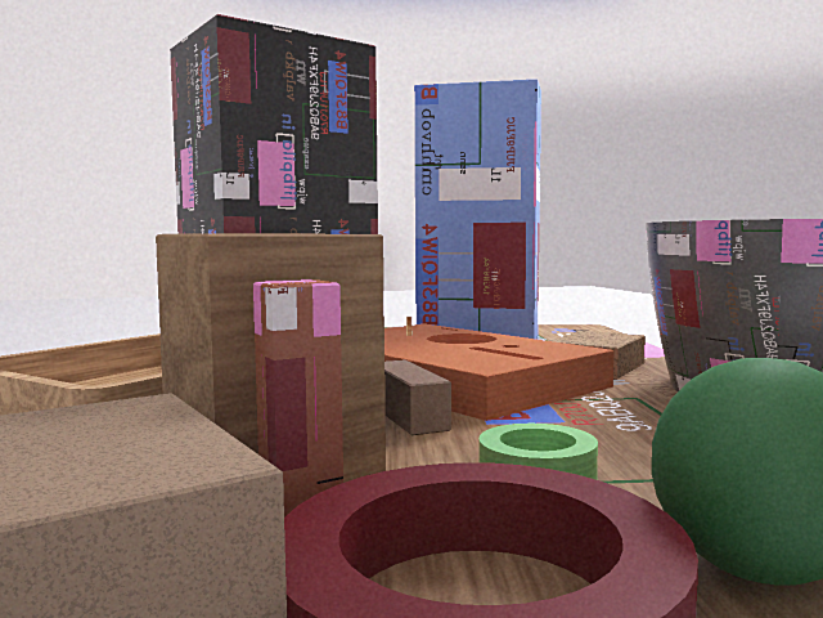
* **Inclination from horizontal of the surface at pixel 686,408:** 52 deg
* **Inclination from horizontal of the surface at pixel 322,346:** 90 deg
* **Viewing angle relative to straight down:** 84 deg
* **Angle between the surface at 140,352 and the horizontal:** 90 deg
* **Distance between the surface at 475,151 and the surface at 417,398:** 30.5 cm
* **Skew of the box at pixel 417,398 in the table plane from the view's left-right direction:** 69 deg
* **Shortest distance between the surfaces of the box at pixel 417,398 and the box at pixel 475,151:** 19.2 cm
